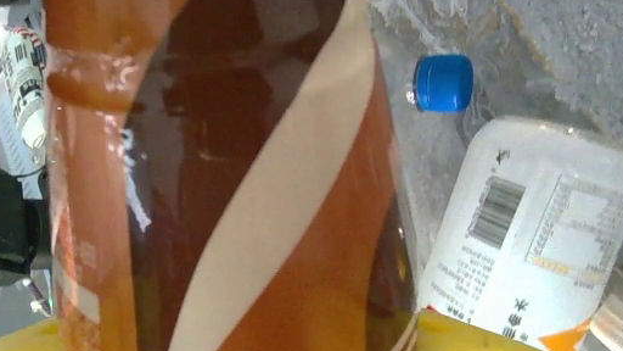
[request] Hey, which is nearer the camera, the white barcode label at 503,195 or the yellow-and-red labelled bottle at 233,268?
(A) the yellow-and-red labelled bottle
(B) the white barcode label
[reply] A
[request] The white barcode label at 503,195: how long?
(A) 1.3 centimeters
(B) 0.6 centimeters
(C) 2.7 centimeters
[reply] C
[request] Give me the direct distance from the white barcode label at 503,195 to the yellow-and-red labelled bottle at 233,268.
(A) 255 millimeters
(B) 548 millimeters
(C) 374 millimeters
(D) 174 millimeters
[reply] D
